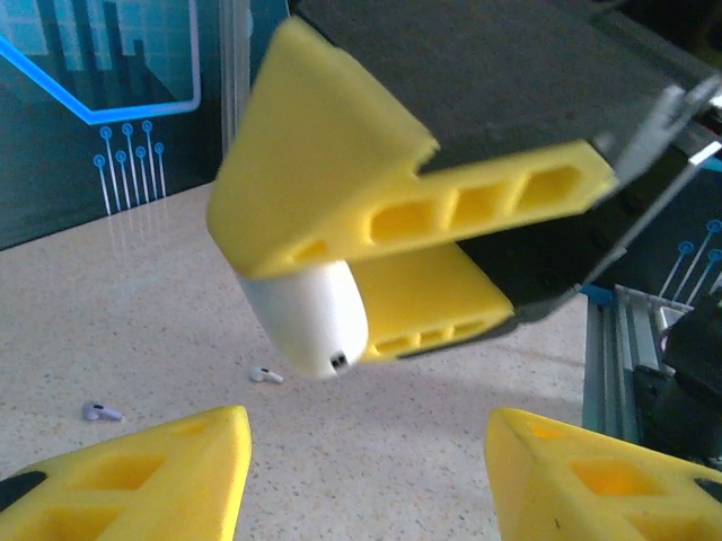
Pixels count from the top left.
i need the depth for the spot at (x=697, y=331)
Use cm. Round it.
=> About 35 centimetres.
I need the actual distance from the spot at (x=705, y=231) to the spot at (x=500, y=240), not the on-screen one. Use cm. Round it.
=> Best guess: 63 centimetres.
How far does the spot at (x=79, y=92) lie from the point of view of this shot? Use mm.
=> About 594 millimetres.
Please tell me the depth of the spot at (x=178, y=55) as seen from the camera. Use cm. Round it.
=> Roughly 72 centimetres.
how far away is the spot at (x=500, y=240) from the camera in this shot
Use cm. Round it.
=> It's roughly 13 centimetres from the lens.
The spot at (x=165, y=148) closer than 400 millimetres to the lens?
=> no
